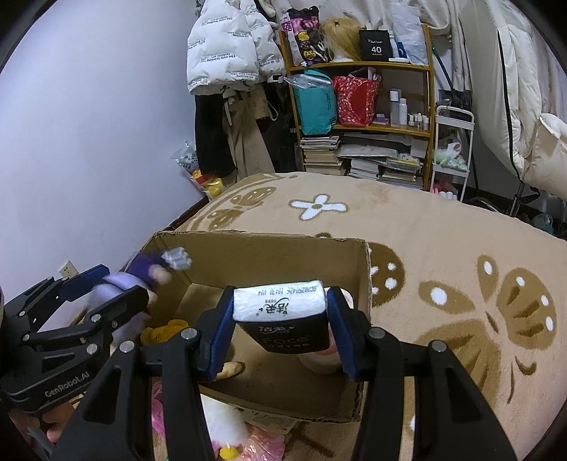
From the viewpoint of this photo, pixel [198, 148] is 39.5 inches away.
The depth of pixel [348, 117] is 35.4 inches.
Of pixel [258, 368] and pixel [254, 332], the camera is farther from pixel [258, 368].
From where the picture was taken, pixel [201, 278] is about 11.4 inches away.
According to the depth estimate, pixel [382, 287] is 10.2 inches from the camera.
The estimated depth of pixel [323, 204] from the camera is 16.5 inches.
